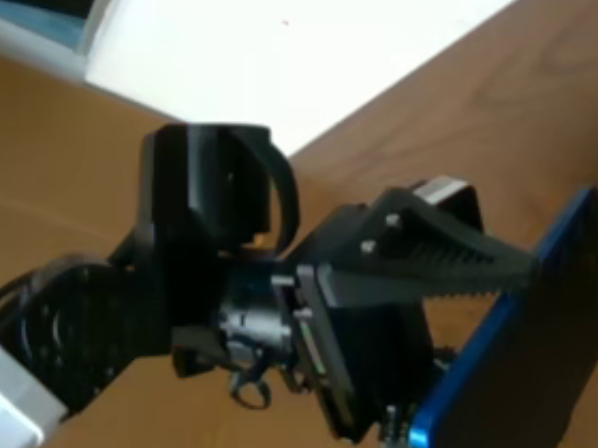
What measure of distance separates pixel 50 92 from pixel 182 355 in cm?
75.2

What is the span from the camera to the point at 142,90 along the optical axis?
104.3 cm

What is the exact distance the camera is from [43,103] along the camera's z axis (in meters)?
0.998

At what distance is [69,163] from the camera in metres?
1.005

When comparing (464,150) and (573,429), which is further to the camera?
(464,150)

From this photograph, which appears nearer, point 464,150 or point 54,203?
point 464,150

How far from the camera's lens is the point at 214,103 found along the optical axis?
1.029 metres

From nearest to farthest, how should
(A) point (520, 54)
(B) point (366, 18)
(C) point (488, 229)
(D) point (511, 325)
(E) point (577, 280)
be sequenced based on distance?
(D) point (511, 325), (E) point (577, 280), (C) point (488, 229), (A) point (520, 54), (B) point (366, 18)

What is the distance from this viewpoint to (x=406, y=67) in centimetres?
84.3

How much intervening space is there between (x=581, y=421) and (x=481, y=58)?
0.400 metres

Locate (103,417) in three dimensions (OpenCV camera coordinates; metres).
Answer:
(-0.274, 0.271, 0.962)

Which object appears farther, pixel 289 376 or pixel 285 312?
pixel 289 376

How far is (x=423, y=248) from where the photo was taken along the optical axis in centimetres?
28.2

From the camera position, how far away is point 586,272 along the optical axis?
0.985ft

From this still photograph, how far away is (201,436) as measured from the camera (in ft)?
3.352

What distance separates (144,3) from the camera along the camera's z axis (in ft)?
2.770

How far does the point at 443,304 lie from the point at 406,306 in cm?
31.7

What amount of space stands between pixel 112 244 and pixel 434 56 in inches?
20.75

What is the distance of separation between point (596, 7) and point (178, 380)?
0.741 metres

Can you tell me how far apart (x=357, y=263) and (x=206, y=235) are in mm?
108

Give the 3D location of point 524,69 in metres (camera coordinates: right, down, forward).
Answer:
(0.208, -0.143, 0.646)

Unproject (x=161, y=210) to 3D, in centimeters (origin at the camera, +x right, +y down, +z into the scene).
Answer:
(-6.9, -0.7, 34.5)

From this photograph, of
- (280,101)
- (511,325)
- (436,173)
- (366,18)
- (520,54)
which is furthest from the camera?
(280,101)
